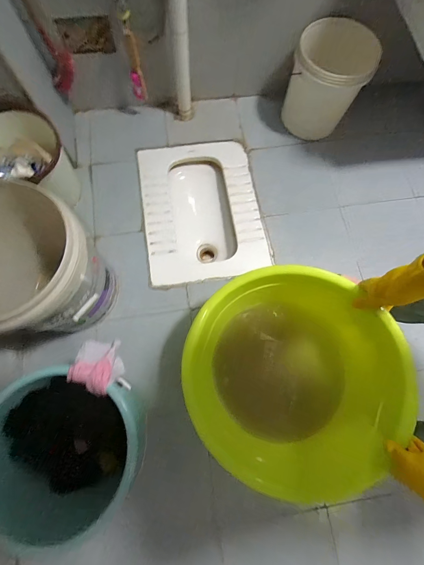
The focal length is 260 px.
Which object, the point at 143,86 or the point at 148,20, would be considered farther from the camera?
the point at 143,86

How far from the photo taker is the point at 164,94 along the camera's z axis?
1020mm

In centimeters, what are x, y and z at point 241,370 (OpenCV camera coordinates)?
(8.1, 24.6, 72.7)

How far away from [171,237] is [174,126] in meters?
0.48

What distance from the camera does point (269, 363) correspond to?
735 mm

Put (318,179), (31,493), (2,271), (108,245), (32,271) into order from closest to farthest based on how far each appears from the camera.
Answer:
(31,493) → (2,271) → (32,271) → (108,245) → (318,179)

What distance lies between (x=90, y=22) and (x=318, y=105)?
76.3cm

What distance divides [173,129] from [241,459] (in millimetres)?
1144

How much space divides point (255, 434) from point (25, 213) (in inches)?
31.83

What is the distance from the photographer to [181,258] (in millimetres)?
913

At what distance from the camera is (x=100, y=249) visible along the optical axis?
0.89 metres

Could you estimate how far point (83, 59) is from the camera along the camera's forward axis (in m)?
0.85

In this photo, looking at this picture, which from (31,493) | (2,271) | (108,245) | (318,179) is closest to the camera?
(31,493)

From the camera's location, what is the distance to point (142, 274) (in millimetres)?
873

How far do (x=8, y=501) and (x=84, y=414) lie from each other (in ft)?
0.66

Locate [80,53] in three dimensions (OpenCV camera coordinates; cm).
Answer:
(-42.6, -74.5, 83.4)

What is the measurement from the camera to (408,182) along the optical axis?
1019mm

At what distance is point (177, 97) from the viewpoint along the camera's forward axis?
40.90 inches

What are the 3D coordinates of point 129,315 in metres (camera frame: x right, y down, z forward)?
(-0.269, 0.109, 0.842)

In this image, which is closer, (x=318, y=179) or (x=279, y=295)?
(x=279, y=295)

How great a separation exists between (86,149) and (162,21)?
467 mm

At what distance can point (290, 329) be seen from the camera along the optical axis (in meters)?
0.76

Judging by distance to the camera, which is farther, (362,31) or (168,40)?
(362,31)
